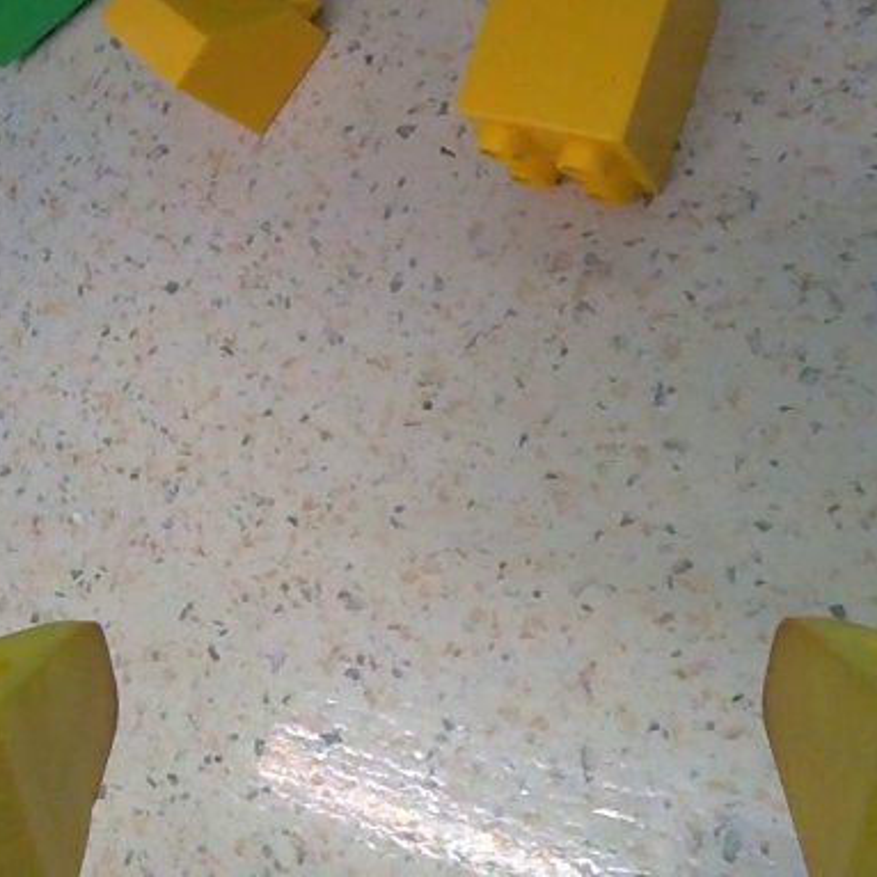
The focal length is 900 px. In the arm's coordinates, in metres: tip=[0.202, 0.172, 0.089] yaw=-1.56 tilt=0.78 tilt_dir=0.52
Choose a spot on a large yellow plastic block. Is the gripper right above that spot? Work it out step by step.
Large yellow plastic block: pixel (587, 51)
Going straight down, the gripper lands at: (625, 604)
Gap right in the picture: about 0.006 m, after correcting for the viewing angle (in raw pixels, the point is left of the landing spot)
Gap up in the picture: about 0.091 m
Picture right, in the arm's axes = (cos(yaw), sin(yaw)) = (cos(-1.56), sin(-1.56)) = (0.011, -1.000)
Picture up, in the arm's axes = (-sin(yaw), cos(yaw)) = (1.000, 0.011)
Move = gap right * picture right + gap up * picture up = 0.006 * (0.011, -1.000) + 0.091 * (1.000, 0.011) = (0.091, -0.005) m
New position = tip + move = (0.202, 0.172) + (0.091, -0.005) = (0.293, 0.167) m
Length of the move = sqrt(0.091^2 + (-0.005)^2) = 0.091 m
Lined up (within 0.02 m)? 0.091 >= 0.02, so no
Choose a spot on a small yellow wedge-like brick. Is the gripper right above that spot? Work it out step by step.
Small yellow wedge-like brick: pixel (220, 35)
Going straight down, the gripper lands at: (625, 604)
Gap right in the picture: about -0.073 m
Gap up in the picture: about 0.116 m
Picture right, in the arm's axes = (cos(yaw), sin(yaw)) = (cos(-1.56), sin(-1.56)) = (0.011, -1.000)
Picture up, in the arm's axes = (-sin(yaw), cos(yaw)) = (1.000, 0.011)
Move = gap right * picture right + gap up * picture up = -0.073 * (0.011, -1.000) + 0.116 * (1.000, 0.011) = (0.115, 0.074) m
New position = tip + move = (0.202, 0.172) + (0.115, 0.074) = (0.317, 0.246) m
Length of the move = sqrt(0.115^2 + 0.074^2) = 0.137 m
Lined up (within 0.02 m)? 0.137 >= 0.02, so no
